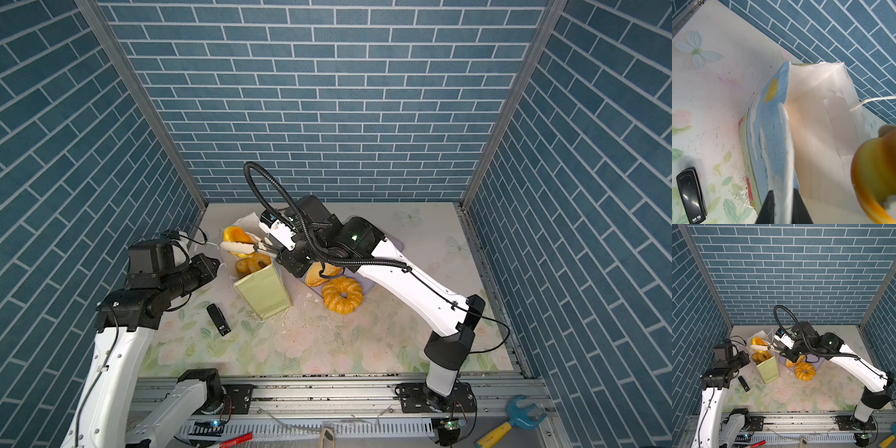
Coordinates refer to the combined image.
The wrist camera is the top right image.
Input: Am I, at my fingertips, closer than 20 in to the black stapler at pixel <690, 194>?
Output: yes
